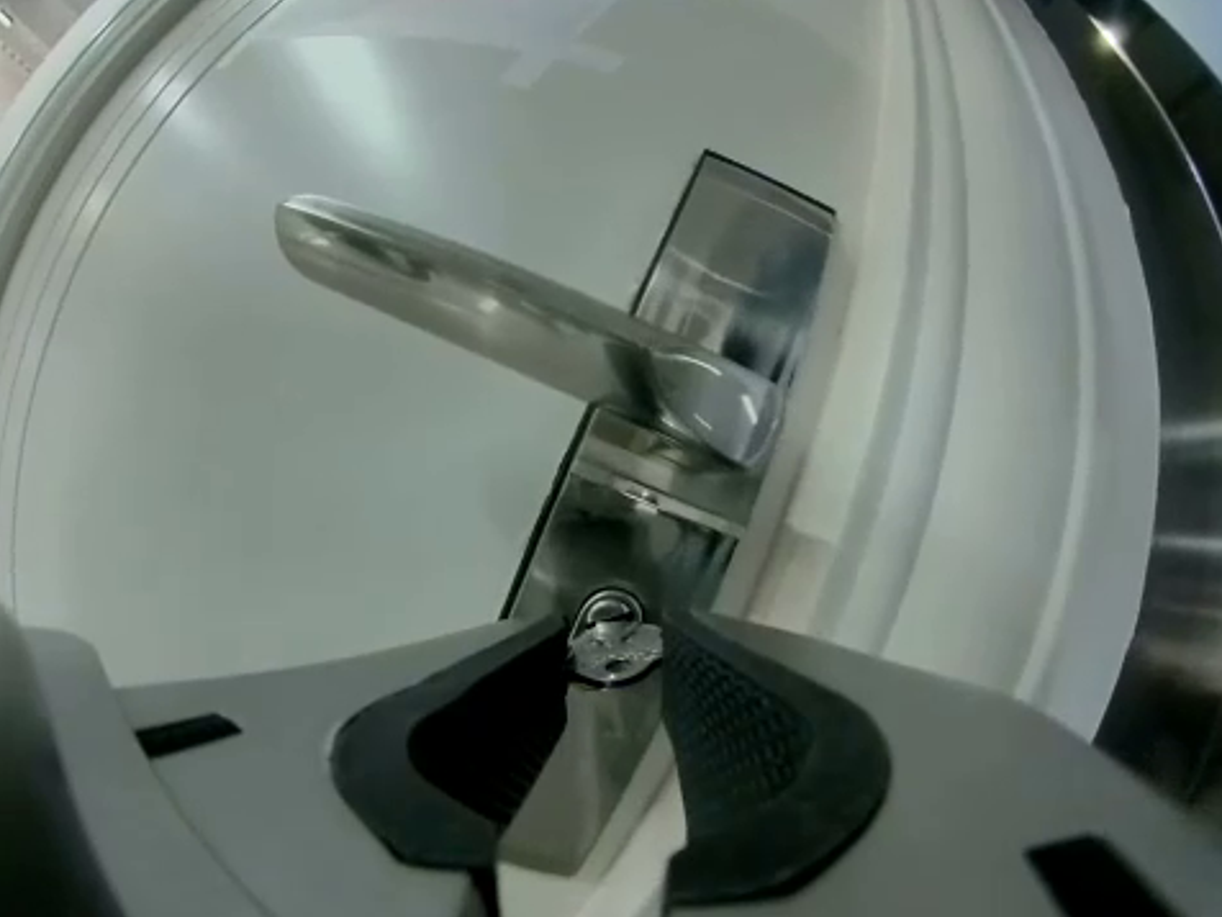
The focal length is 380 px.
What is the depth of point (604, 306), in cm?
7.7
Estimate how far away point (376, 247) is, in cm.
7.5
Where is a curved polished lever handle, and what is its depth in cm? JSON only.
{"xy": [499, 312], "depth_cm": 7.8}
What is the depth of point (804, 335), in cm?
14.5
